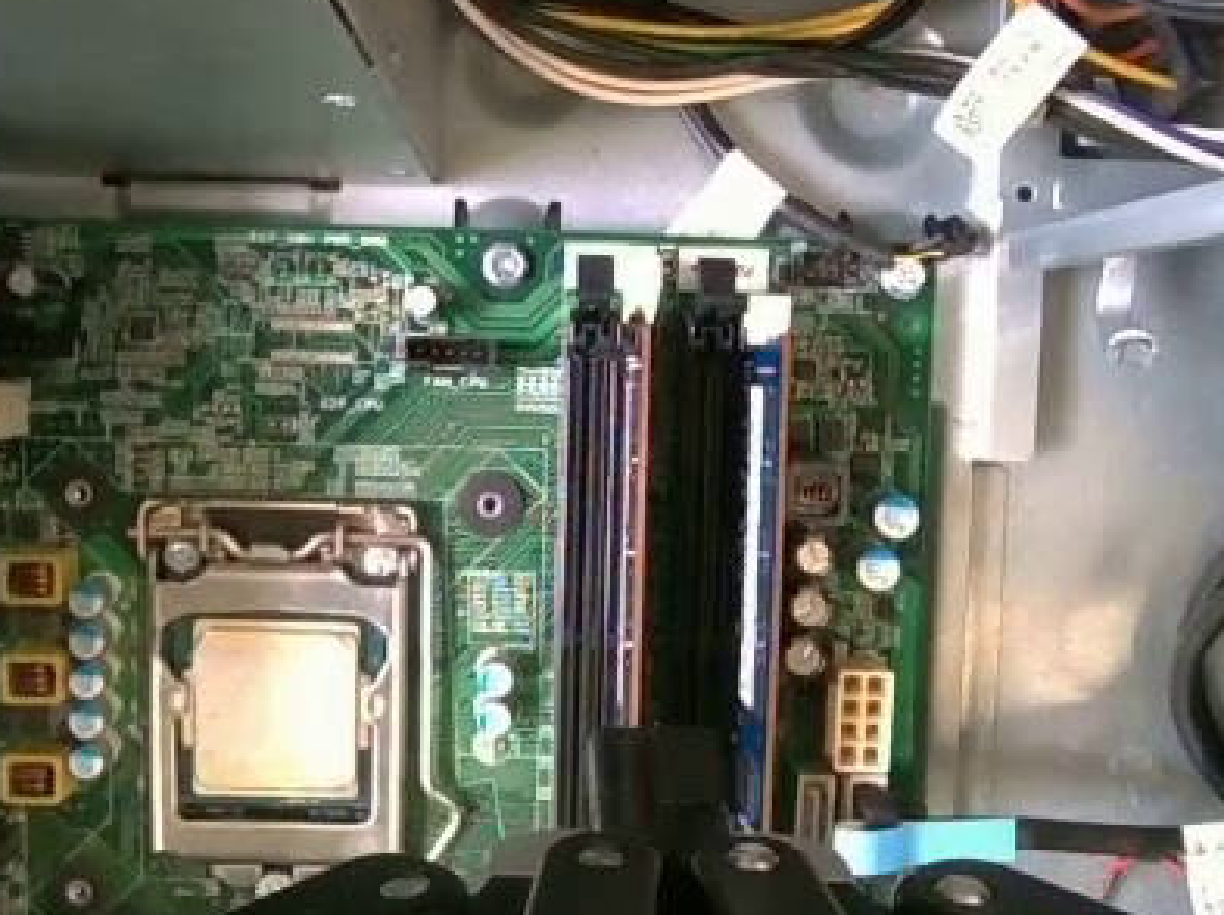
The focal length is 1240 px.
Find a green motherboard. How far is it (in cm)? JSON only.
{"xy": [32, 533], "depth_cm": 22.3}
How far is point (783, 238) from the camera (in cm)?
22.5
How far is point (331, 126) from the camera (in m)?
0.172
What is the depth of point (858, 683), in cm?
22.0
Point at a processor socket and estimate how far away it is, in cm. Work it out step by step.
Position in the image: (288, 605)
Edges: (284, 505), (284, 863)
Span in the image = 863 - 505 = 358 px
True span ≈ 6.6 cm
Depth = focal length * true span / span in the image = 1240 * 6.6 / 358 = 22.9 cm
